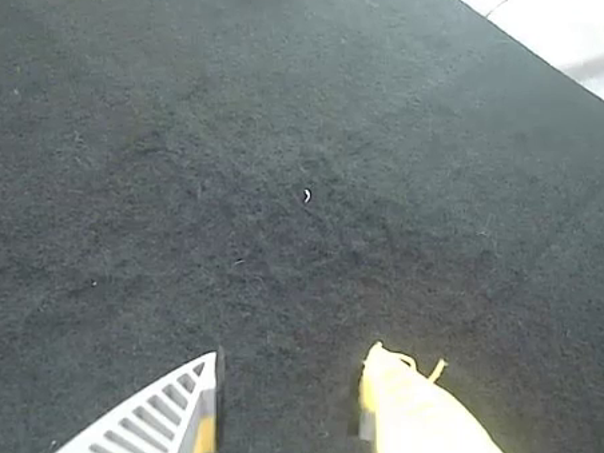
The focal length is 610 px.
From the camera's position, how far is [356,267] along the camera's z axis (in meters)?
0.25

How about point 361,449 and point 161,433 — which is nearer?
point 161,433

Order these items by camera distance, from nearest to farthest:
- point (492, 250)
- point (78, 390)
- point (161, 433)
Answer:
point (161, 433) < point (78, 390) < point (492, 250)

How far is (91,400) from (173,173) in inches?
3.76

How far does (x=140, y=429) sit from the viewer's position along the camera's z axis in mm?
90

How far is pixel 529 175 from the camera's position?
31.5 centimetres

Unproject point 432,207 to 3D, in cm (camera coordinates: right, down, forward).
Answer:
(5.9, -0.9, 28.1)

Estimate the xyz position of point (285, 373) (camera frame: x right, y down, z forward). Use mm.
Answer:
(-6, 51, 213)

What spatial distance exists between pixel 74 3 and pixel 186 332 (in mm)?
179

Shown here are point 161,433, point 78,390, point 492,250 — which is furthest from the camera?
point 492,250

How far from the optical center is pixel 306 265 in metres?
0.24

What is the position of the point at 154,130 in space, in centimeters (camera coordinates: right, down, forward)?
(-6.3, -4.1, 25.3)

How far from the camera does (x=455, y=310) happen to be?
0.25 metres

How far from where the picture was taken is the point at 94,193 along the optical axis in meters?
0.23

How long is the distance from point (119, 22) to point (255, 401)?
197mm

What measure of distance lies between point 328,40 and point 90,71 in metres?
0.13

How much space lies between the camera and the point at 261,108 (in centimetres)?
28.4

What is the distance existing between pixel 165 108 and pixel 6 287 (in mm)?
103

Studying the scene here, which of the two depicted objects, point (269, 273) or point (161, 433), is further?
point (269, 273)

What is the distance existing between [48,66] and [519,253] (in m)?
0.22

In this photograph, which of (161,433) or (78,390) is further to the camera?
(78,390)

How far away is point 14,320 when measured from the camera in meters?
0.20

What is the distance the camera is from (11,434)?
7.03 inches
